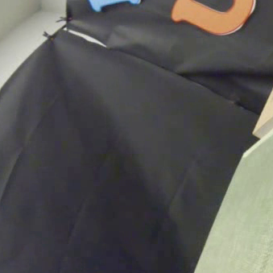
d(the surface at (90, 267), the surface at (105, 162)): 466 millimetres
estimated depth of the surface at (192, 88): 1055 millimetres
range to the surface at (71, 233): 969 millimetres
